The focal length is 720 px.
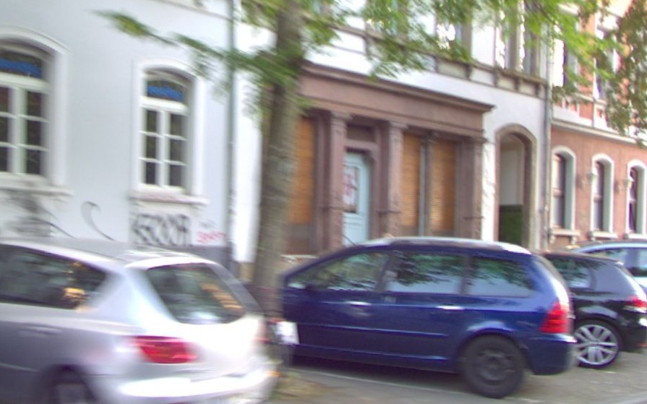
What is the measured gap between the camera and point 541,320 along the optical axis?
775cm

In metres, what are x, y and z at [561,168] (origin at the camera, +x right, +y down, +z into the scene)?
(6.48, -0.87, 21.92)

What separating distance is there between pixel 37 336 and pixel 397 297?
171 inches

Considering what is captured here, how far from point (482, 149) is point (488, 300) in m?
11.0

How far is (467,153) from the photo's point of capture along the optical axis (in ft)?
60.7

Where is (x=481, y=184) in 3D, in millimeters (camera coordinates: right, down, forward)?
(3702, -379, 18443)

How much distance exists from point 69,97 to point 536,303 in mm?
7106

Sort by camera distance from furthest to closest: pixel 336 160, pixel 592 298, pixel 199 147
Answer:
pixel 336 160, pixel 199 147, pixel 592 298

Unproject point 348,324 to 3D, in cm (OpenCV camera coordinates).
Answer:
(26, 131, 811)

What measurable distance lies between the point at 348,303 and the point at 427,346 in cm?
94

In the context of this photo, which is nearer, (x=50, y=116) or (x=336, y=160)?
(x=50, y=116)

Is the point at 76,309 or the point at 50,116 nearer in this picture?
the point at 76,309

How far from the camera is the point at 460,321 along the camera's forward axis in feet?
25.9

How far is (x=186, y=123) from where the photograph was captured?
488 inches

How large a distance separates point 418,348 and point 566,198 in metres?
15.3

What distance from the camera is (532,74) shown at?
20.2 meters

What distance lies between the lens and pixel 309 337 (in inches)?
325

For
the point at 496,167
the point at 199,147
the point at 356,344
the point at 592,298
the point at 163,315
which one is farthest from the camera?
the point at 496,167

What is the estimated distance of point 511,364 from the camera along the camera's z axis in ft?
25.6

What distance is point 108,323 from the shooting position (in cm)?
449

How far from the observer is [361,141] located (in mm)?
15814

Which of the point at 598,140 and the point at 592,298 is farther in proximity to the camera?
the point at 598,140

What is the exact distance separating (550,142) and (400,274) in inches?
545
